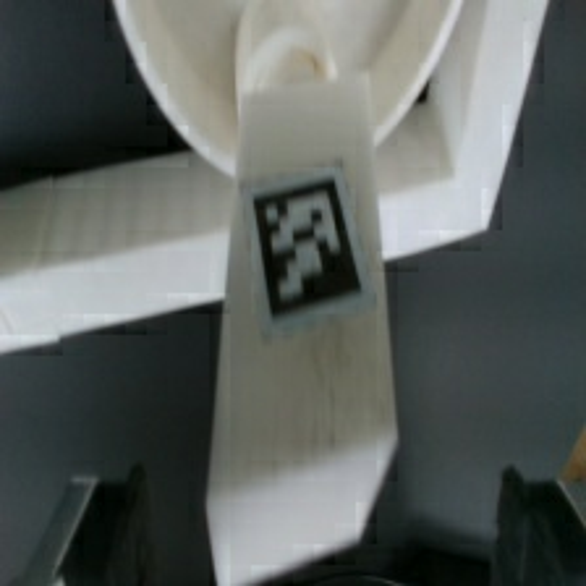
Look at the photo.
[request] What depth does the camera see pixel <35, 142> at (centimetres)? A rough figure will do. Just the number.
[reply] 16
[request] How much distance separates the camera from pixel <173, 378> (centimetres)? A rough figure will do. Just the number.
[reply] 23
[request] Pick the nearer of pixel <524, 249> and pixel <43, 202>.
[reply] pixel <43, 202>
